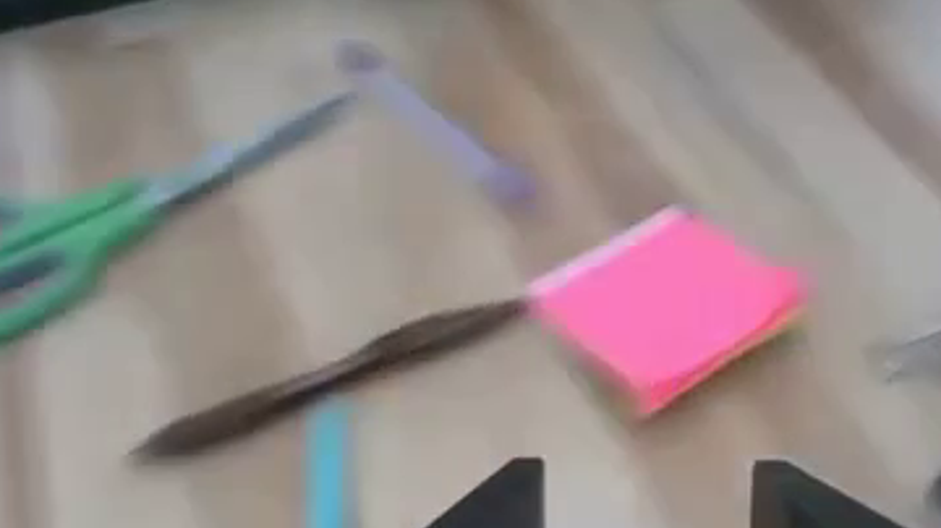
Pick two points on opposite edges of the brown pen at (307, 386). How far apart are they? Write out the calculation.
Actual size ≈ 14.1 cm
Endpoints: (137, 457), (519, 299)
Apparent size = √((519 - 137)² + (457 - 299)²) = 413 px
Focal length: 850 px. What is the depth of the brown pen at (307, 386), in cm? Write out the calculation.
Distance from the camera = focal length · actual size / apparent size = 850 · 14.1 / 413 = 29.0 cm
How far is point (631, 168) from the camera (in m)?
0.367
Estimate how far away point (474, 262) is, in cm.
33.5
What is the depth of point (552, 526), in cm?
27.1
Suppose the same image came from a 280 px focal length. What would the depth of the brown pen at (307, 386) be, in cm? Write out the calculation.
Distance from the camera = focal length · actual size / apparent size = 280 · 14.1 / 413 = 9.6 cm
